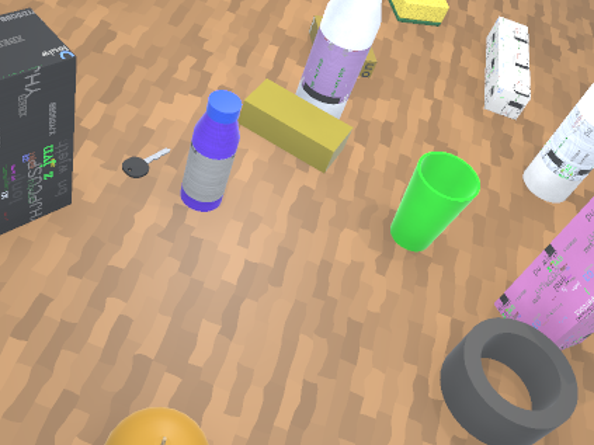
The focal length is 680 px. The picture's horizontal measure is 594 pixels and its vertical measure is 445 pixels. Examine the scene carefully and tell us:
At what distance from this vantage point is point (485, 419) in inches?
23.17

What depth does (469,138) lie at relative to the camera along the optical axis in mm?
887

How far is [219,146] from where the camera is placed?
620 mm

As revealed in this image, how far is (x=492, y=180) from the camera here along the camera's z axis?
2.773ft

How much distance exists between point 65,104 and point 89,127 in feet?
0.57

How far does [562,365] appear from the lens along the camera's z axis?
2.057ft

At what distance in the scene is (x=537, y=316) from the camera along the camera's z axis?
669 mm

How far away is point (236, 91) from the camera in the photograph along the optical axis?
81.8 cm

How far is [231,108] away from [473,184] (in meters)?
0.26

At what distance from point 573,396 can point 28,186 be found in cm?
51.0

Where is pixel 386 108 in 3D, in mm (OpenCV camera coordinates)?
(113, -144, 878)

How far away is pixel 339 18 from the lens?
713 mm

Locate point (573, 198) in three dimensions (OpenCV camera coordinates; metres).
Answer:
(0.341, -0.029, 0.867)

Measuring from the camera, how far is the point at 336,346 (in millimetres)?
630

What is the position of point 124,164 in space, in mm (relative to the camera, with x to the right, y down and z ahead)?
(-177, -59, 692)
